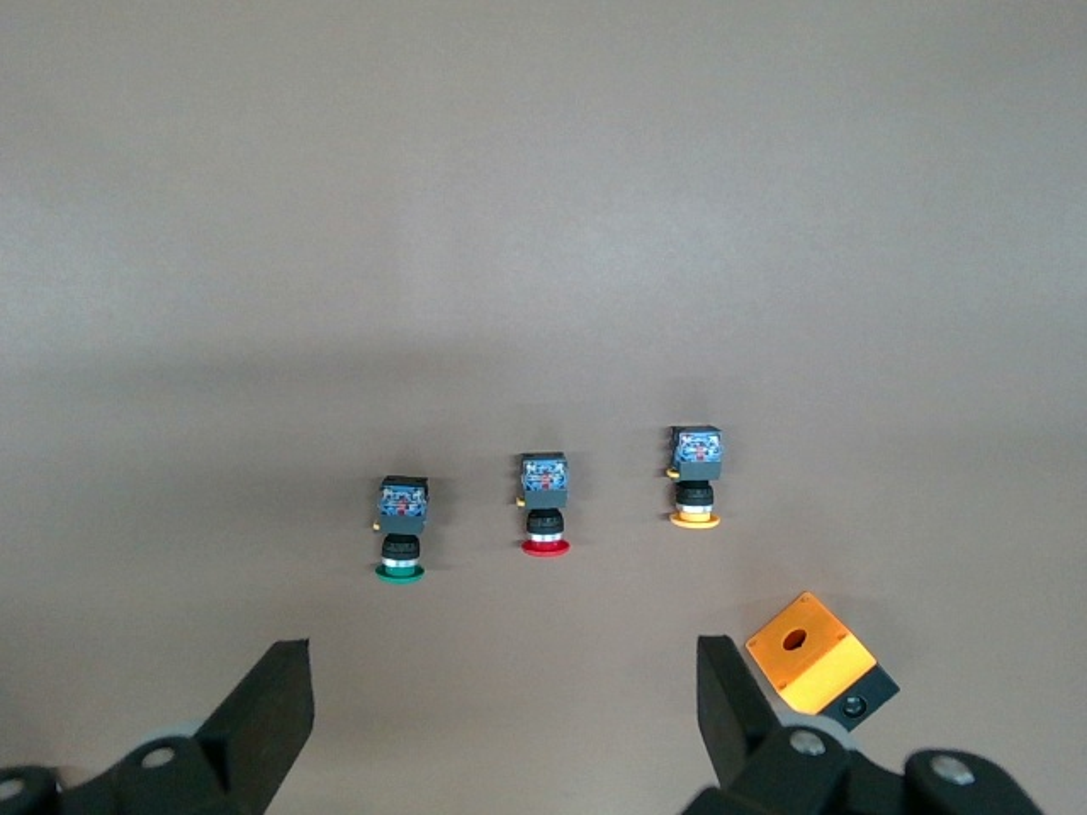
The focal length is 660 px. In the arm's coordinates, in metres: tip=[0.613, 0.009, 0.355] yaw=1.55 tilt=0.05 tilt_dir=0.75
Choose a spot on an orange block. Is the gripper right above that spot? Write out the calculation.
Orange block: at (805, 649)
Where the gripper would land: (514, 419)
Gap right in the image ≈ 0.221 m
Gap up in the image ≈ -0.176 m
Image right, in the arm's axes = (cos(yaw), sin(yaw)) = (cos(1.55), sin(1.55)) = (0.021, 1.000)
Image up, in the arm's axes = (-sin(yaw), cos(yaw)) = (-1.000, 0.021)
Move = gap right × image right + gap up × image up = 0.221 × (0.021, 1.000) + (-0.176) × (-1.000, 0.021) = (0.181, 0.217) m
Goal = tip + move = (0.613, 0.009) + (0.181, 0.217) = (0.794, 0.226) m
Length of the move = √(0.181² + 0.217²) = 0.283 m
Lined up (within 0.02 m)? 0.283 ≥ 0.02, so no
